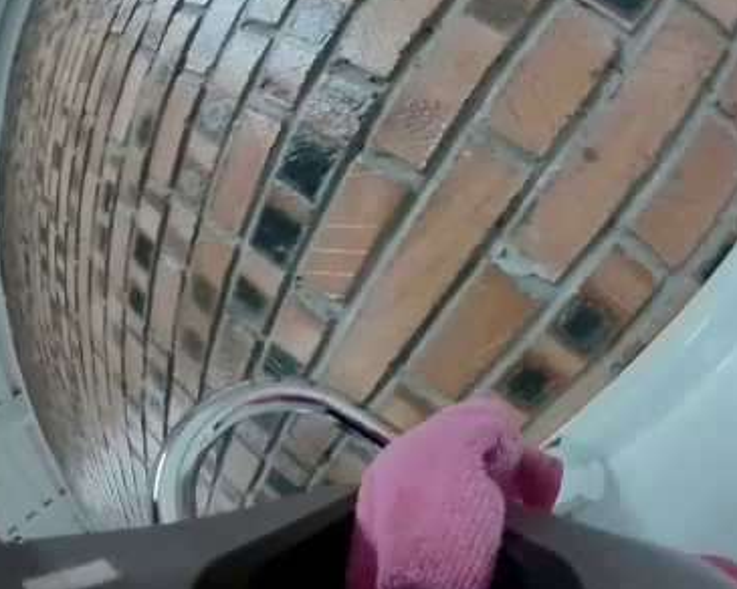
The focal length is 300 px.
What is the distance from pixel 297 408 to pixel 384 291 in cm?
10.9

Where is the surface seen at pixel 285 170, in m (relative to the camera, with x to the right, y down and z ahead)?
(-0.068, -0.102, 0.244)

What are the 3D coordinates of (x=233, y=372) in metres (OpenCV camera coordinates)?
(-0.153, 0.084, 0.324)

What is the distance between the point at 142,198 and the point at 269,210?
201 mm

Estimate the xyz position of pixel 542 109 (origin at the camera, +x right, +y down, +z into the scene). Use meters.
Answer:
(0.107, -0.122, 0.166)

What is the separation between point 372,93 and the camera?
20.5cm

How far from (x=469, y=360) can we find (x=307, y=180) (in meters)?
0.188

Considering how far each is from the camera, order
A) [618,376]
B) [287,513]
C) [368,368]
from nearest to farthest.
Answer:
[287,513] < [618,376] < [368,368]

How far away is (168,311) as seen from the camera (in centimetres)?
34.6

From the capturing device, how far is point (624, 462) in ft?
0.490

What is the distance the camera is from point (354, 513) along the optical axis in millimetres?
78

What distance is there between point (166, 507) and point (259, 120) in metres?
0.278

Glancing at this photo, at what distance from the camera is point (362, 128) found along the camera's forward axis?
0.701 feet

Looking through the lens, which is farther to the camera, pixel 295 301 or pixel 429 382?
pixel 295 301

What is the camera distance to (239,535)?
0.055 meters

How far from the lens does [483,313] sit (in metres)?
0.210

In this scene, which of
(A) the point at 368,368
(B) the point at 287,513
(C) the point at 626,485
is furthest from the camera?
(A) the point at 368,368

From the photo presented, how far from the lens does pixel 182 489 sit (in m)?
0.114

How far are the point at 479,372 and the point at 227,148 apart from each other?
29.1cm

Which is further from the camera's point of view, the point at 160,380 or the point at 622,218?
the point at 160,380

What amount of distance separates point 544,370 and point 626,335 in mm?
66

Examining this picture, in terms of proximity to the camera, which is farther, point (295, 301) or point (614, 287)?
point (295, 301)

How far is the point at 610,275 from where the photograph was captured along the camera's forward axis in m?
0.170
